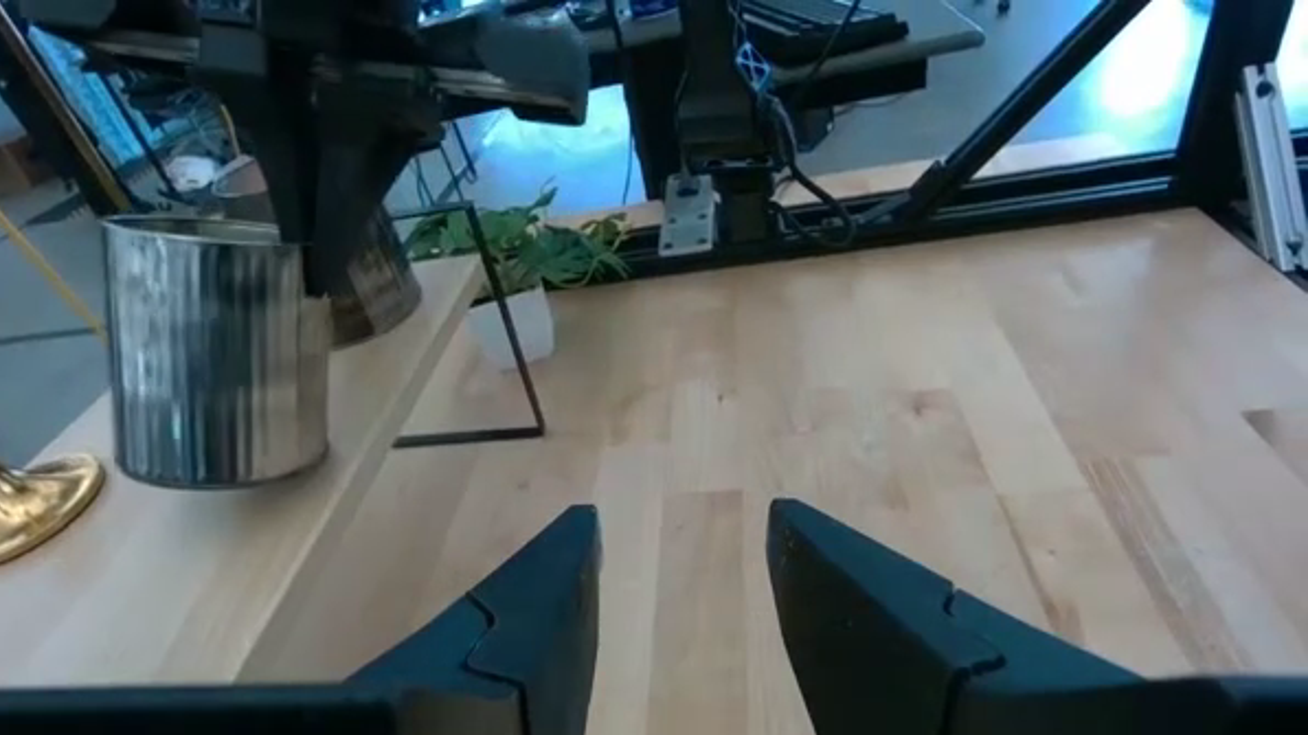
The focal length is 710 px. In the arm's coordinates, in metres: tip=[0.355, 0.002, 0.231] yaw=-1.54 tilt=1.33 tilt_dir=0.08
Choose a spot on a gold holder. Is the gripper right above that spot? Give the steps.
Gold holder: at (31, 501)
Spot straight below the gripper: below the image
Error right in the image: about -0.274 m
Error up in the image: about 0.142 m
Image right, in the arm's axes = (cos(yaw), sin(yaw)) = (cos(-1.54), sin(-1.54)) = (0.031, -1.000)
Image up, in the arm's axes = (-sin(yaw), cos(yaw)) = (1.000, 0.031)
Move = error right * image right + error up * image up = -0.274 * (0.031, -1.000) + 0.142 * (1.000, 0.031) = (0.134, 0.278) m
New position = tip + move = (0.355, 0.002) + (0.134, 0.278) = (0.489, 0.280) m
Distance to move = sqrt(0.134^2 + 0.278^2) = 0.309 m
Lined up (within 0.02 m)? 0.309 >= 0.02, so no
